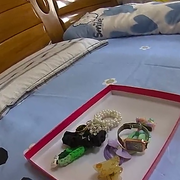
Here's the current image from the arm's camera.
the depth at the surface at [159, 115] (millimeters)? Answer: Roughly 344 mm
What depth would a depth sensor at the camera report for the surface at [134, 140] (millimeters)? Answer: Roughly 258 mm
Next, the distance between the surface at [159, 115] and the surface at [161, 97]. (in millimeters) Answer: Roughly 55 mm
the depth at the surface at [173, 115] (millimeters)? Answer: Roughly 329 mm
